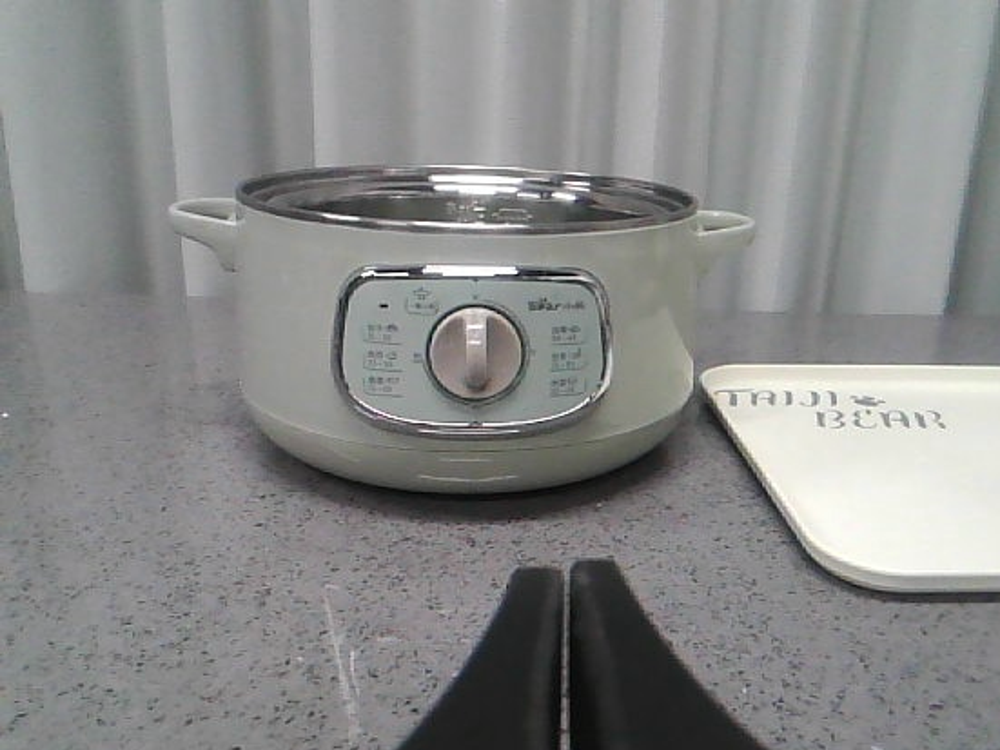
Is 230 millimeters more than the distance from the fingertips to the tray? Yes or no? no
